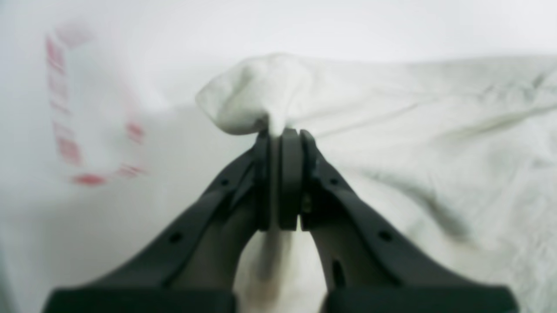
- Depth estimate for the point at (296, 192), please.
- Approx. 4 inches
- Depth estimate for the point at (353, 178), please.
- Approx. 7 inches
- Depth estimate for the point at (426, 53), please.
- Approx. 8 inches
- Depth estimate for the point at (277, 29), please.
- Approx. 9 inches
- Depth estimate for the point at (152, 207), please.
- Approx. 9 inches
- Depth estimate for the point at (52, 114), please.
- Approx. 10 inches
